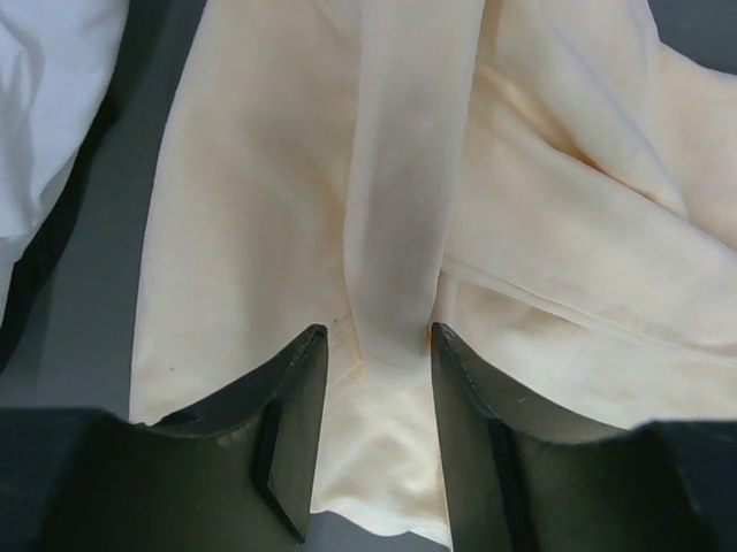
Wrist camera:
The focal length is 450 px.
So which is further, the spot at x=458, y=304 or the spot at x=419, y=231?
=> Probably the spot at x=458, y=304.
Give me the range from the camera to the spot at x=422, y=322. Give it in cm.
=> About 15.8 cm.
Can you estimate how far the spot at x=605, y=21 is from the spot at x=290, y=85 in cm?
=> About 11.1 cm.
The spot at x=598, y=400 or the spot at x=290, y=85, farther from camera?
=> the spot at x=598, y=400
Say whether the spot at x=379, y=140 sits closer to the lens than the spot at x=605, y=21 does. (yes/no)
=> yes
